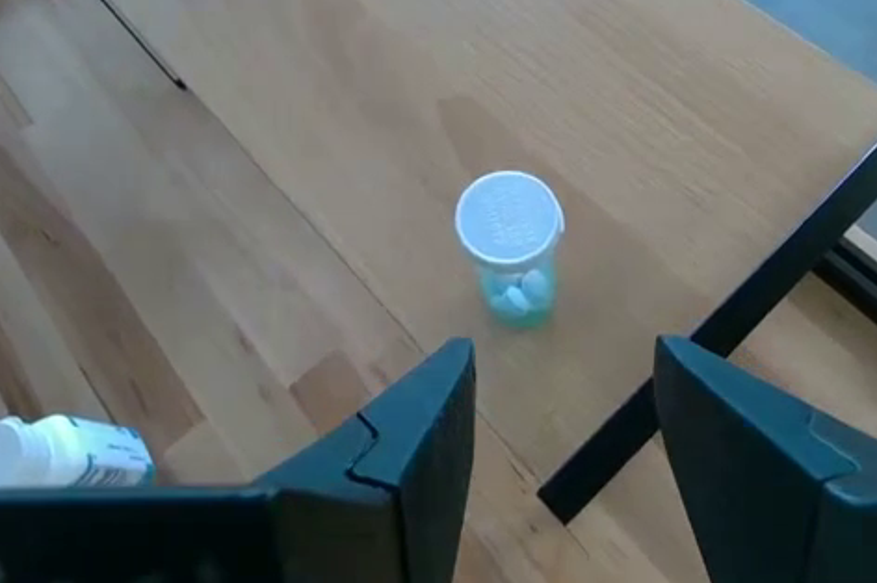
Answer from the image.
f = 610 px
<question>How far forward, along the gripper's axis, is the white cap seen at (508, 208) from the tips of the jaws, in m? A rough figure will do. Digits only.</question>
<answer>0.05</answer>
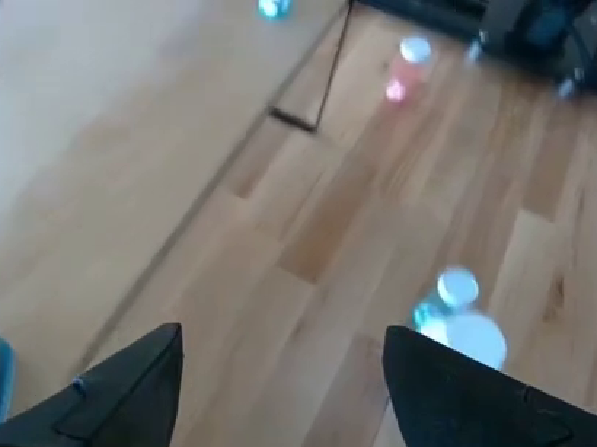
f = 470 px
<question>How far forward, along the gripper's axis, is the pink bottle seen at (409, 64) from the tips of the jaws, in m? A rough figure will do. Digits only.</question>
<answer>0.40</answer>
